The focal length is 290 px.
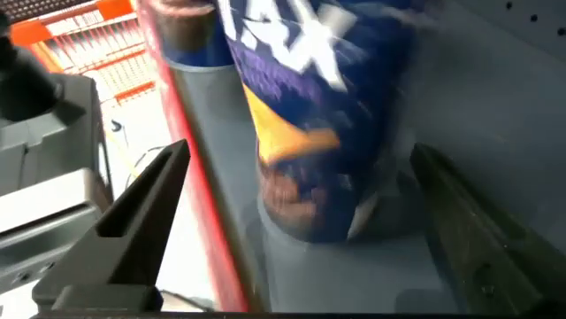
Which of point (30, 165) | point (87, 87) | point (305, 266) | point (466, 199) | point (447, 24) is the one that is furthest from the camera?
point (87, 87)

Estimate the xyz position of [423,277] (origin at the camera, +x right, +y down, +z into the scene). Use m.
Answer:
(0.075, 0.064, 0.156)

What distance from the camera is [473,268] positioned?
82mm

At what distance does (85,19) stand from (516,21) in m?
0.790

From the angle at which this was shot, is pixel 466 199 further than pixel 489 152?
No

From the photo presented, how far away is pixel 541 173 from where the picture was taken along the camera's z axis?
7.53 inches

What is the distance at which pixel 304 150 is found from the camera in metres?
0.092

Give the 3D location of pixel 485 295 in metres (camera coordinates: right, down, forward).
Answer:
(0.054, 0.036, 0.077)

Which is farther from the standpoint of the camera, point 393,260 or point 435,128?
point 435,128

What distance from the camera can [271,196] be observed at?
0.133 m

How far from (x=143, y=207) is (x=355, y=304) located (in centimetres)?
11.7

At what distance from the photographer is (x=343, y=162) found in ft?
0.313

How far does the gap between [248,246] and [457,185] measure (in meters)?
0.115

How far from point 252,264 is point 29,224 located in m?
0.302

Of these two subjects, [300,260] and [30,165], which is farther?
[30,165]

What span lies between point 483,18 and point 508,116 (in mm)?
124

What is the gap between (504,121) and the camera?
0.714 feet

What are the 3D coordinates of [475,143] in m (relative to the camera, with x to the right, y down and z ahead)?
(0.137, -0.010, 0.207)

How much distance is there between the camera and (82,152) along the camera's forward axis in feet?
1.258

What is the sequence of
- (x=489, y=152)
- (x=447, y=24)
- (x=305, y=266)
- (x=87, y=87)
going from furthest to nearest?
(x=87, y=87) > (x=447, y=24) > (x=489, y=152) > (x=305, y=266)

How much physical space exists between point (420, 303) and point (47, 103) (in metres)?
0.497

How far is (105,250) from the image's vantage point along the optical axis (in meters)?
0.070

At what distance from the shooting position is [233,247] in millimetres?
170
